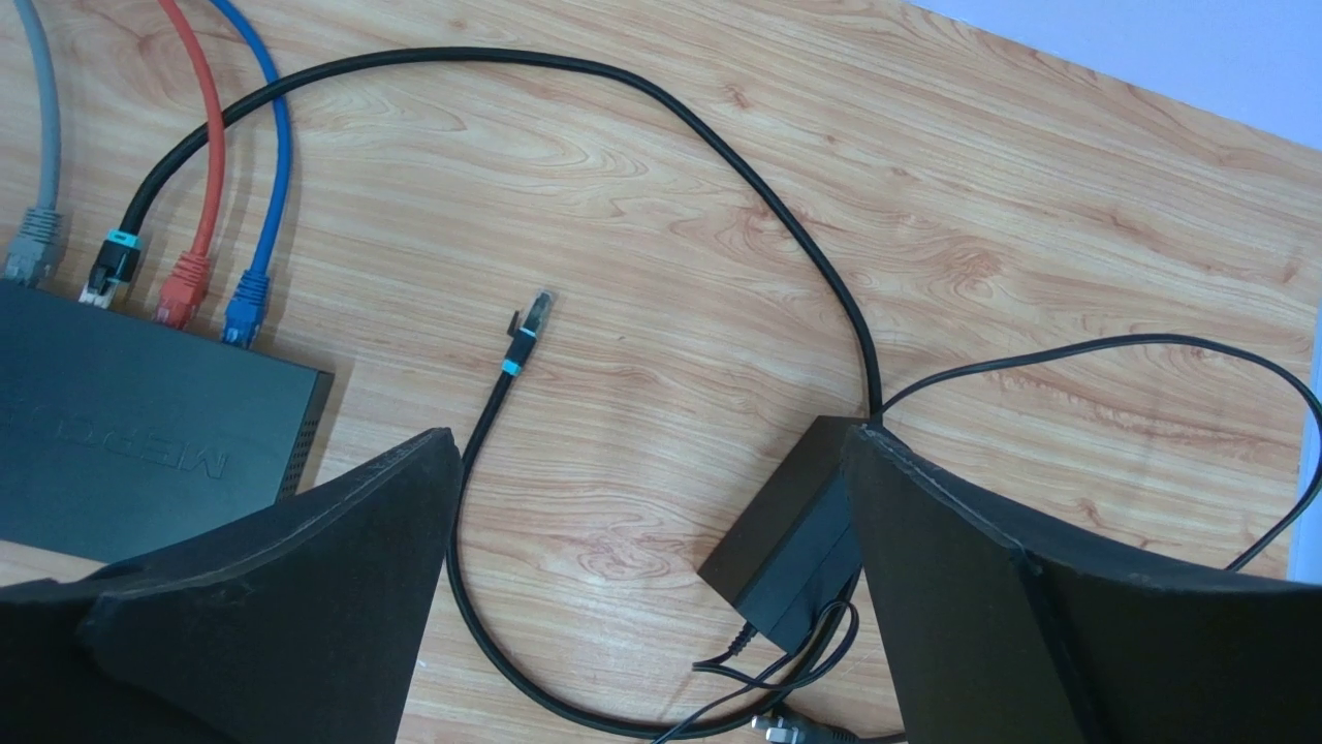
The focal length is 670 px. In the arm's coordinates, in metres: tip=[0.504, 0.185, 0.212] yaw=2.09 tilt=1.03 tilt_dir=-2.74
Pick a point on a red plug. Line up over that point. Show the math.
Red plug: pixel (190, 275)
Spot straight below the gripper: (582, 453)
Gap right in the picture: about -0.175 m
Gap up in the picture: about 0.078 m
Picture right, in the arm's axes = (cos(yaw), sin(yaw)) = (cos(2.09), sin(2.09)) = (-0.496, 0.868)
Picture up, in the arm's axes = (-sin(yaw), cos(yaw)) = (-0.868, -0.496)
Move = gap right * picture right + gap up * picture up = -0.175 * (-0.496, 0.868) + 0.078 * (-0.868, -0.496) = (0.019, -0.191) m
Goal = tip + move = (0.504, 0.185) + (0.019, -0.191) = (0.523, -0.006) m
Length of the move = sqrt(0.019^2 + (-0.191)^2) = 0.192 m
Lined up to begin with (within 0.02 m)? 0.192 >= 0.02, so no
